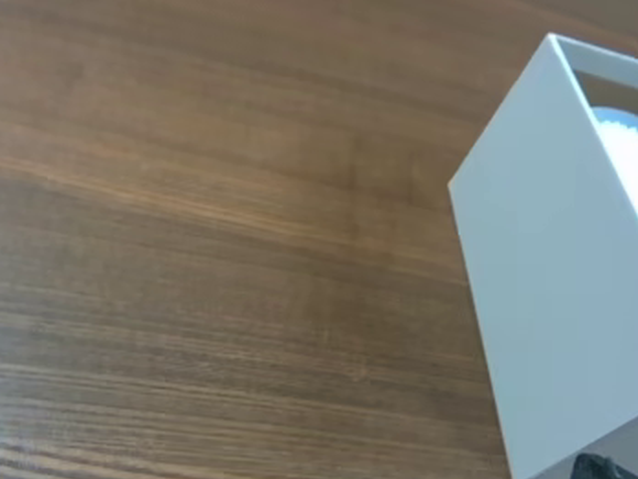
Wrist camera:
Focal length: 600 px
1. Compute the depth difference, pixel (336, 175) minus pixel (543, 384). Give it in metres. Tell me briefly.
Pixel (336, 175) sits 0.097 m further back.
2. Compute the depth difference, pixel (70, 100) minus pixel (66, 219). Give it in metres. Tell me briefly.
Pixel (70, 100) sits 0.052 m further back.
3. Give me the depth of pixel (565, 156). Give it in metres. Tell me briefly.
Roughly 0.263 m.
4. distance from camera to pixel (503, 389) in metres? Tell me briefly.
Approximately 0.270 m.
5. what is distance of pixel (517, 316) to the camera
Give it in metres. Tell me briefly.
That's 0.272 m.
